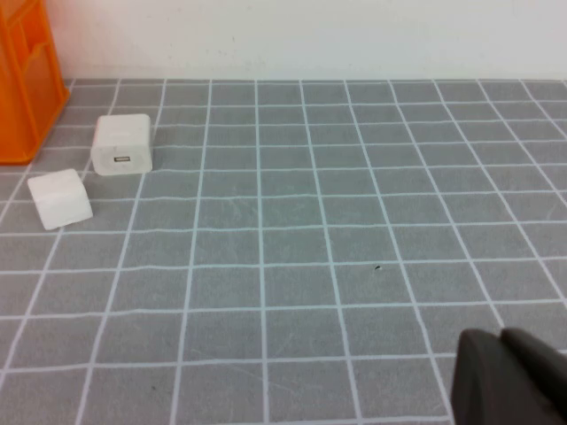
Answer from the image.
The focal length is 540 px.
The distance from the camera to the surface at <293, 369> is 340 millimetres.
Measured point to point, the surface at <462, 42> and the surface at <272, 59> are 227 millimetres apart.
In camera coordinates, the surface at <273, 314> has a depth of 372 millimetres.
The surface at <154, 94> is more remote from the camera than the surface at <122, 372> by 279 millimetres.
In this image, the depth of the surface at <462, 42> is roughly 647 millimetres.
The surface at <369, 288> lies at roughly 397 millimetres from the camera.
The distance between the lens and the surface at <272, 59> is 644 millimetres.
The vector from the surface at <122, 372> to the surface at <273, 314> has a length of 104 millimetres.
